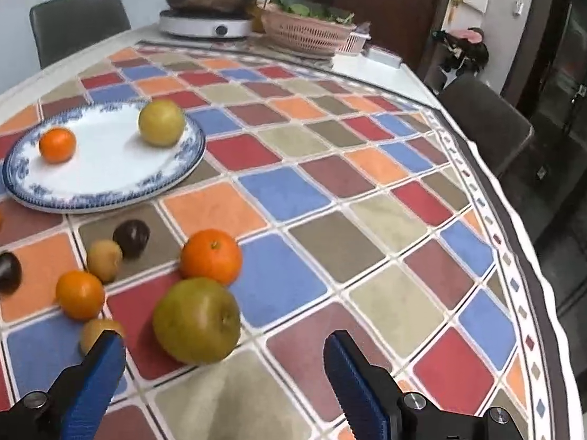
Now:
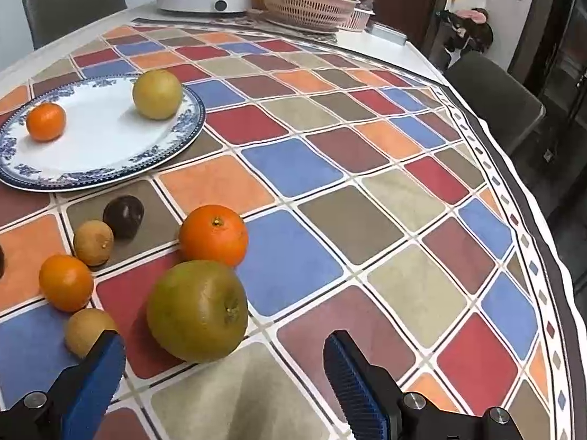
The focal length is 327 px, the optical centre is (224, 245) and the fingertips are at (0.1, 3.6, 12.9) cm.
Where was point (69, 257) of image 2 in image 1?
[83, 272]
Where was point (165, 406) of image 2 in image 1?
[167, 404]
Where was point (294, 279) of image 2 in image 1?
[282, 295]
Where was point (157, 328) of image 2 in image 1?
[162, 336]
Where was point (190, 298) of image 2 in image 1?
[191, 310]
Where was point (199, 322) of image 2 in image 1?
[198, 331]
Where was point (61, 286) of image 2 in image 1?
[76, 297]
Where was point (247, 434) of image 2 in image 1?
[239, 430]
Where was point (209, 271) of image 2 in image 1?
[207, 288]
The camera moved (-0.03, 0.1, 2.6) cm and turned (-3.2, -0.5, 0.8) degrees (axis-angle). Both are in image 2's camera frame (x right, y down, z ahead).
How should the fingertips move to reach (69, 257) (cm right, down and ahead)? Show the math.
Same point in image 1: (83, 272)
Lens distortion: too large to triangulate
Depth by eye: about 16.5 cm
Right of the camera: about -8.5 cm
Down from the camera: about 0.7 cm
From the fingertips = (right, down, depth) - fingertips = (-8.5, 0.7, 16.5) - (0.1, 3.6, 12.9) = (-8.6, -2.9, 3.6) cm
Between the fingers? no
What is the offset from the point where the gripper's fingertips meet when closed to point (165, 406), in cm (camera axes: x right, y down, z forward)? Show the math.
Same point in image 1: (167, 404)
Lens distortion: significant, but it mostly cancels in the depth
With the camera's turn undone = (167, 404) rotated by (3.2, 0.5, -0.8) degrees = (173, 383)
Disparity in y = 383 - 406 = -23 px
Pixels from centre = 383 - 245 = 138 px
Depth = (focal length * move down - pixels from centre * move ahead) / disparity = (327 * 0.1 - 138 * 2.6) / (-23) = (32.7 - 358.8) / (-23) = -326.1 / (-23) = 14.2 cm
Right of the camera: about -2.8 cm
Down from the camera: about 7.7 cm
From the fingertips = (right, down, depth) - fingertips = (-2.8, 7.7, 14.2) - (0.1, 3.6, 12.9) = (-2.9, 4.1, 1.3) cm
Between the fingers? no
